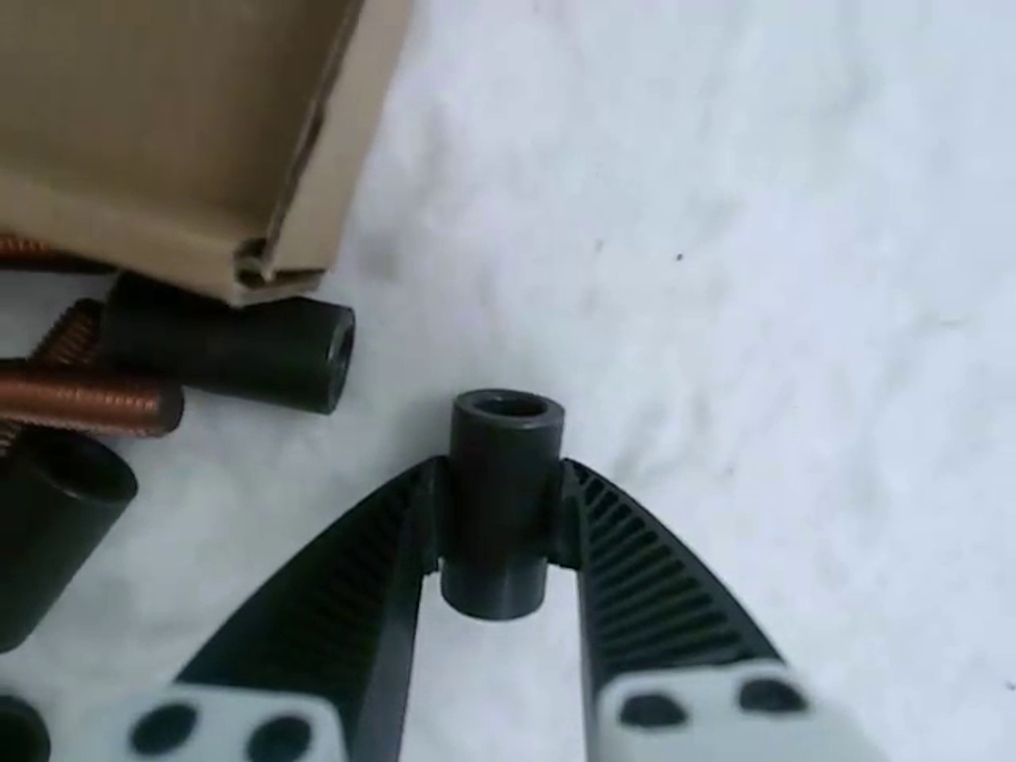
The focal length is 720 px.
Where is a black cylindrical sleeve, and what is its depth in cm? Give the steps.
Location: (505, 435)
Endpoints: (492, 620), (511, 391)
Span in the image = sqrt((511 - 492)^2 + (620 - 391)^2) = 230 px
Real span ≈ 3.8 cm
Depth = focal length * real span / span in the image = 720 * 3.8 / 230 = 11.9 cm
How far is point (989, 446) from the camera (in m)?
0.134
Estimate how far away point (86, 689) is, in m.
0.136
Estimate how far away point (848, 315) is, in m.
0.128
